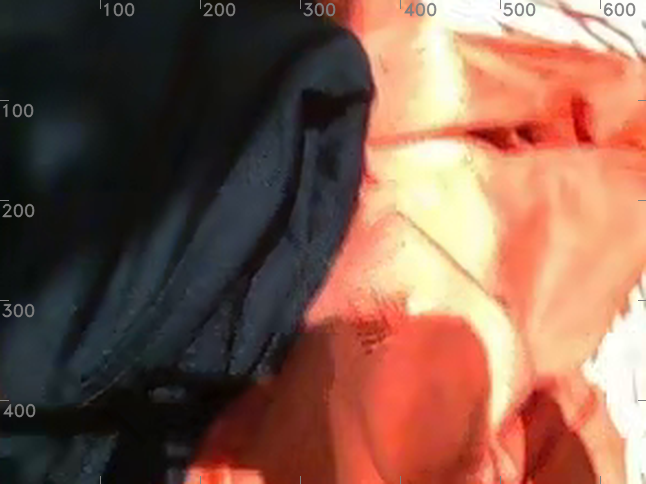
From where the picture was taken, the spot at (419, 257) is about 19.0 cm away.
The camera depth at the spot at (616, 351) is 21.3 cm.
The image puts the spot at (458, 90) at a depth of 20.1 cm.
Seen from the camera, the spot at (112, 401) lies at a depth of 17.0 cm.
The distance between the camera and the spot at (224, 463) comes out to 18.3 cm.
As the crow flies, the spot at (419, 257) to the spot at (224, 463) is 6.2 cm.
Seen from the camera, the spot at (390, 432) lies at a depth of 17.7 cm.
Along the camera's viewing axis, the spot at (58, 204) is 16.4 cm out.
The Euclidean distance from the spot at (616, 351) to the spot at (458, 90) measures 7.5 cm.
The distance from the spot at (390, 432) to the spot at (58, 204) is 8.1 cm.
